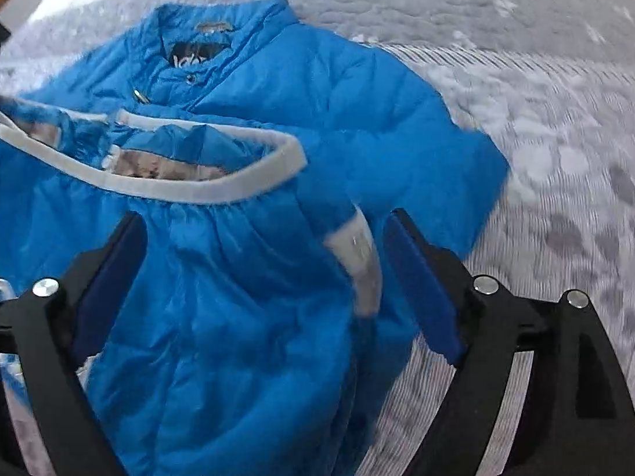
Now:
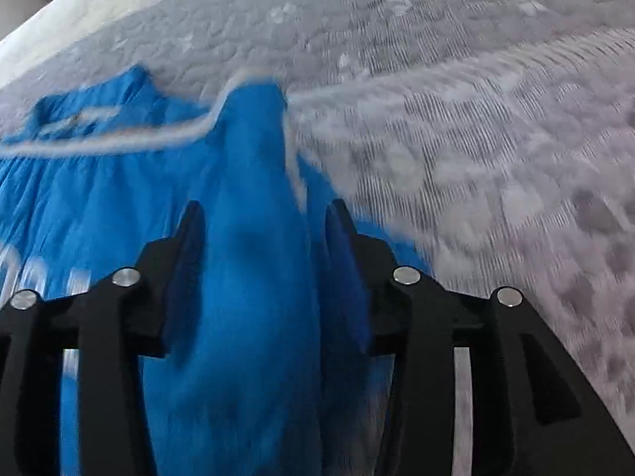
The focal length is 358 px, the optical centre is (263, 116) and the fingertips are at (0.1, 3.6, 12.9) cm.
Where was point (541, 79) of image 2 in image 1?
[597, 85]
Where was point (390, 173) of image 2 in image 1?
[483, 114]
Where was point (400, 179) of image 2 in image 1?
[489, 120]
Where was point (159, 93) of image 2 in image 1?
[297, 20]
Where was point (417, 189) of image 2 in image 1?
[500, 129]
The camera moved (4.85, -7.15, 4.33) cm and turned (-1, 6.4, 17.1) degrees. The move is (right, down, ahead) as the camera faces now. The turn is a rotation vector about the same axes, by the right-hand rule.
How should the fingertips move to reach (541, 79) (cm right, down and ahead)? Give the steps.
Match in image 1: (597, 85)
Lens distortion: too large to triangulate
Estimated depth ≈ 15.1 cm
Right of the camera ≈ 15.2 cm
Down from the camera ≈ -2.0 cm
From the fingertips = (right, down, depth) − fingertips = (15.2, -2.0, 15.1) − (0.1, 3.6, 12.9) = (15.1, -5.6, 2.2) cm
Between the fingers? no
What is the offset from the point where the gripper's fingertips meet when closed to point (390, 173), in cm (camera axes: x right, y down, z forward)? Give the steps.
Match in image 1: (483, 114)
Lens distortion: too large to triangulate
Estimated depth ≈ 17.2 cm
Right of the camera ≈ 6.4 cm
Down from the camera ≈ 2.9 cm
From the fingertips = (right, down, depth) − fingertips = (6.4, 2.9, 17.2) − (0.1, 3.6, 12.9) = (6.3, -0.7, 4.3) cm
Between the fingers? no
